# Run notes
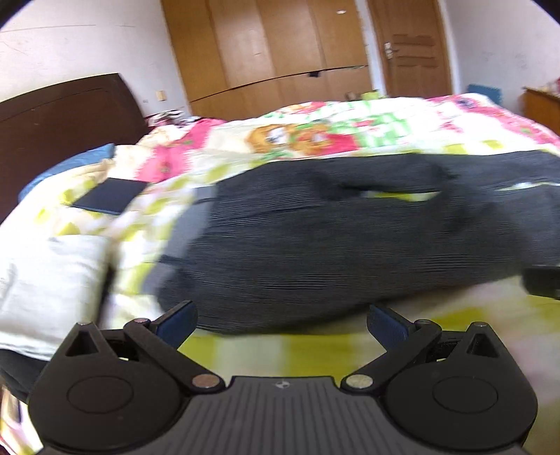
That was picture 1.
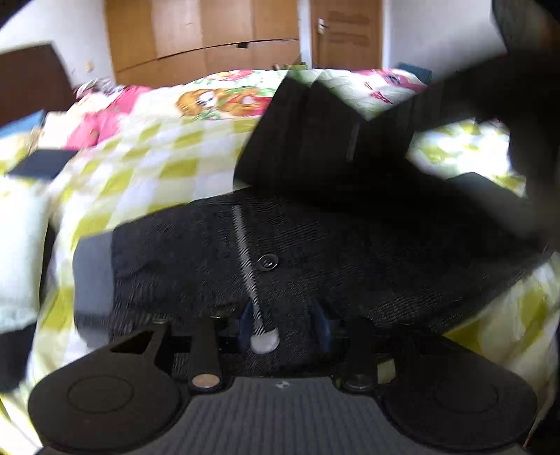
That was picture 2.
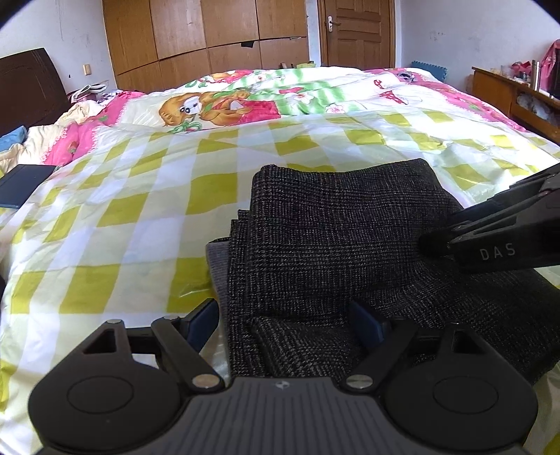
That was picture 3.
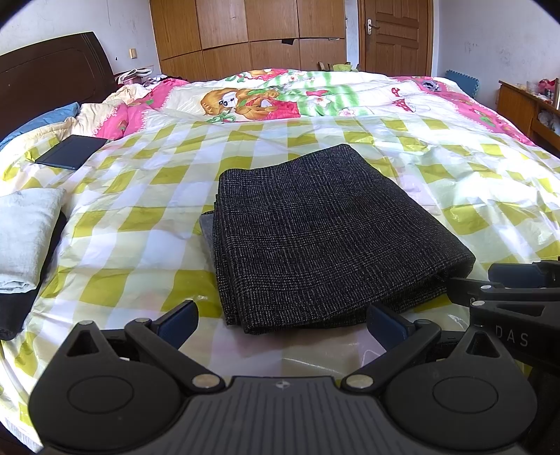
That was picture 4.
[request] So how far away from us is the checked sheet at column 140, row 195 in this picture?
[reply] 13.8 inches
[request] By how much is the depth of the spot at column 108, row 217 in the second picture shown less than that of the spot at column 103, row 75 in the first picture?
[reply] 25.9 inches
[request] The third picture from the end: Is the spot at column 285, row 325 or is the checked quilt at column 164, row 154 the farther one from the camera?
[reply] the checked quilt at column 164, row 154
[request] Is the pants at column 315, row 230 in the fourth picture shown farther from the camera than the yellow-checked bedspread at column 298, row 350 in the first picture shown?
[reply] yes
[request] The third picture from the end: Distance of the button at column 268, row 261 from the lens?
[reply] 6.5 inches
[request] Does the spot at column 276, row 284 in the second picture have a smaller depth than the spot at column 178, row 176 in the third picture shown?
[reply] yes
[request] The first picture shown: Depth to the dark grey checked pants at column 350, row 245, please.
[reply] 10.1 inches
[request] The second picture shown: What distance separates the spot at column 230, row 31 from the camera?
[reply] 63.6 inches
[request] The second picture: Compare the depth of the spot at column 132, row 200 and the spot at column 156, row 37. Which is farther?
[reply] the spot at column 156, row 37
